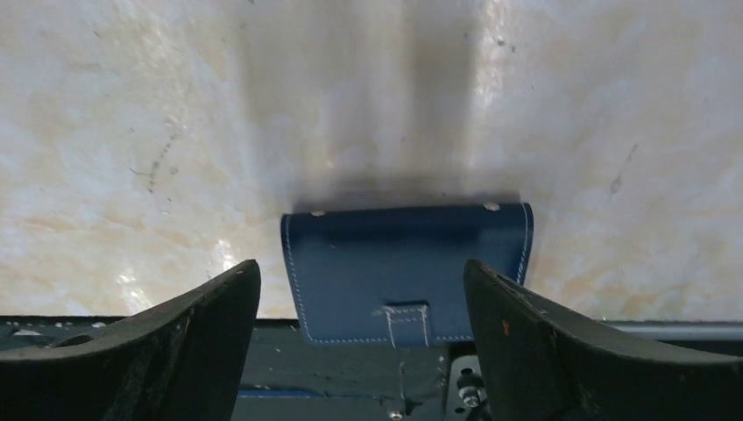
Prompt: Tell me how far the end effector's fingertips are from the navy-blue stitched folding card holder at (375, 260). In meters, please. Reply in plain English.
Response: Something like 0.016 m.

